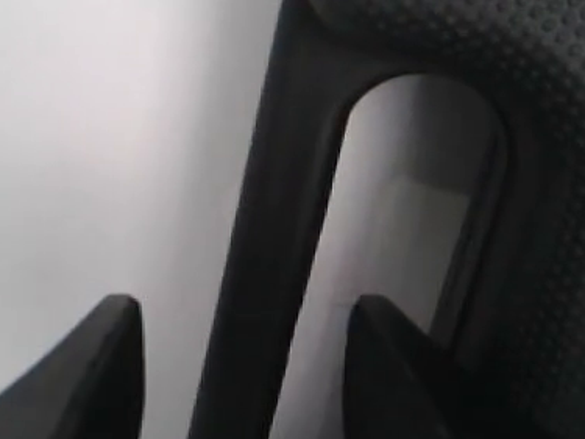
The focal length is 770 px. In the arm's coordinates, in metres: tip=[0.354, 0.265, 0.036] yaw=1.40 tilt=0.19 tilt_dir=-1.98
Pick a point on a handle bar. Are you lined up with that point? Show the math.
Handle bar: pixel (267, 225)
Where the gripper would land: (255, 352)
Error right in the picture ≈ 0.001 m
Error up in the picture ≈ 0.023 m
Picture right, in the arm's axes = (cos(yaw), sin(yaw)) = (cos(1.40), sin(1.40)) = (0.170, 0.985)
Picture up, in the arm's axes = (-sin(yaw), cos(yaw)) = (-0.985, 0.170)
Move = error right × picture right + error up × picture up = 0.001 × (0.170, 0.985) + 0.023 × (-0.985, 0.170) = (-0.022, 0.005) m
New position = tip + move = (0.354, 0.265) + (-0.022, 0.005) = (0.332, 0.270) m
Distance to move = √((-0.022)² + 0.005²) = 0.023 m
Lined up (within 0.02 m)? 0.023 ≥ 0.02, so no
